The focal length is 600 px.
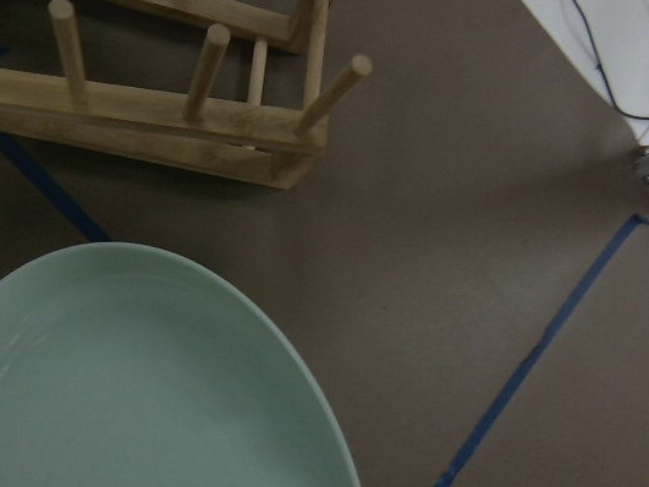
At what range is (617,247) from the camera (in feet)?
1.611

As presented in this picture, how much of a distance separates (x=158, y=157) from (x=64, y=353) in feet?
0.513

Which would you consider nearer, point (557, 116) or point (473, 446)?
point (473, 446)

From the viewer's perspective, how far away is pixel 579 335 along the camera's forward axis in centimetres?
46.6

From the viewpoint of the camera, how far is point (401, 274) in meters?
0.429

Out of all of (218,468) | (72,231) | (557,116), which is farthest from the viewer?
(557,116)

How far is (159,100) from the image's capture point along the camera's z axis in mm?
297

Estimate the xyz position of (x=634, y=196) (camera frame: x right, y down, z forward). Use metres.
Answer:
(0.274, -0.042, 0.507)

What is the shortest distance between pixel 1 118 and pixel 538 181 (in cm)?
37.9

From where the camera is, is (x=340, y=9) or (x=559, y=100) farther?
(x=559, y=100)

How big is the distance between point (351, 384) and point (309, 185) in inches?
5.50

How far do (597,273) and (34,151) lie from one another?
42.4 centimetres

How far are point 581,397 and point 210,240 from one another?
1.010 feet

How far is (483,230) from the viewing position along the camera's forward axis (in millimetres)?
456

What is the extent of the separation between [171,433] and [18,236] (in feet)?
0.663

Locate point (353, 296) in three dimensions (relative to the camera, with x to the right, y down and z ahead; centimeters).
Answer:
(2.1, 3.7, 41.6)

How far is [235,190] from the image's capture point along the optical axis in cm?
40.3

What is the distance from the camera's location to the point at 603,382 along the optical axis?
464mm

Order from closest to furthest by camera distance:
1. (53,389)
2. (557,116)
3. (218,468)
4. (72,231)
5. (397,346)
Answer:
(218,468), (53,389), (72,231), (397,346), (557,116)

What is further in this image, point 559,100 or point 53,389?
point 559,100

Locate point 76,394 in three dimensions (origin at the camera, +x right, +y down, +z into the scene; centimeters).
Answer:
(-9.2, 5.6, 23.0)

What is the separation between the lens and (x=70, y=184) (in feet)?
1.226

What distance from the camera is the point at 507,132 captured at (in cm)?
48.1
